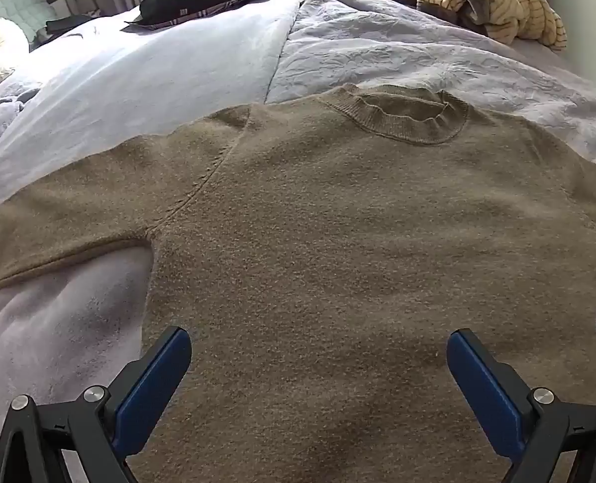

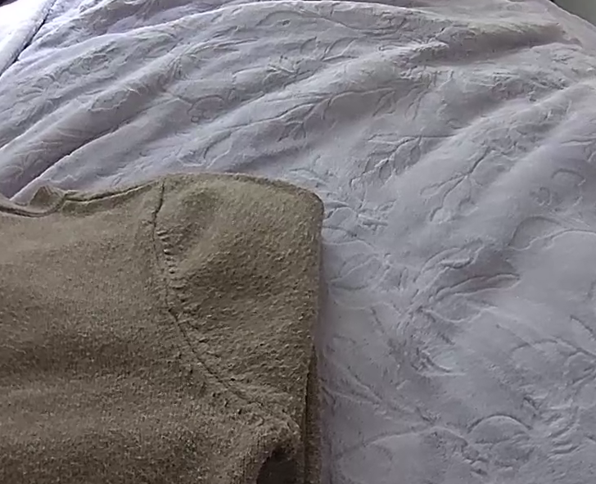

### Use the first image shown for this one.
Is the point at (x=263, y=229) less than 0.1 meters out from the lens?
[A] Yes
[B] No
[B]

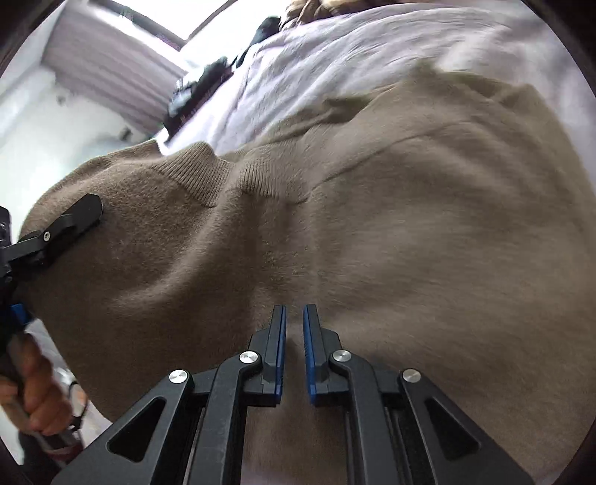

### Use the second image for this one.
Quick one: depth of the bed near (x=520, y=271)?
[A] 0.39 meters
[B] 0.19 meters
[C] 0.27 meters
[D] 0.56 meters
[C]

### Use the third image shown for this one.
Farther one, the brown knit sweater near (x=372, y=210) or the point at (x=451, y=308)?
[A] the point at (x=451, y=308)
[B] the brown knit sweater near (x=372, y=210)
[B]

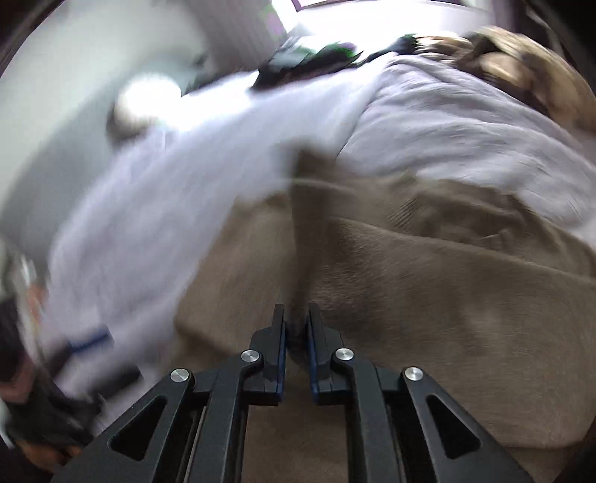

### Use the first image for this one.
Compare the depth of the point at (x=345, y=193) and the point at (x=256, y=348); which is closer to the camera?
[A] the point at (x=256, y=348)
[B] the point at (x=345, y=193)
[A]

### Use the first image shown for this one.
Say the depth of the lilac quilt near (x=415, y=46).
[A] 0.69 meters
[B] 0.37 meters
[B]

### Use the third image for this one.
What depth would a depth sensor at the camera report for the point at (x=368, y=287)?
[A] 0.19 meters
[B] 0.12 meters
[B]

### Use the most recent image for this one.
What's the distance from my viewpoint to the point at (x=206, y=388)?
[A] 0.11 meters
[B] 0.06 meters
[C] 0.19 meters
[B]

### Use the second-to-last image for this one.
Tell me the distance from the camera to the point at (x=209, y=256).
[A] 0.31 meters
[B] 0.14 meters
[B]

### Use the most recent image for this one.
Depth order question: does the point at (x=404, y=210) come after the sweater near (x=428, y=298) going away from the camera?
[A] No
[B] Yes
[B]

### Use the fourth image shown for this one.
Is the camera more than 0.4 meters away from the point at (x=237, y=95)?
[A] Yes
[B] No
[A]

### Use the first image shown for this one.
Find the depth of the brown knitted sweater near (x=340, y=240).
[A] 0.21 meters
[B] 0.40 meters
[A]

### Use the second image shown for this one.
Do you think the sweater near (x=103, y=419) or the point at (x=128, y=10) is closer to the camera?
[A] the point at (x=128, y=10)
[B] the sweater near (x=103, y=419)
[B]

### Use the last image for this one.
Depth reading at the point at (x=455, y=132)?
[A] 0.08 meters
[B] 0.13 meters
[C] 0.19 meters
[C]

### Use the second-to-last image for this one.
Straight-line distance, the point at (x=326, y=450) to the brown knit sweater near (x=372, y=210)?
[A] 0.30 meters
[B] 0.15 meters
[B]

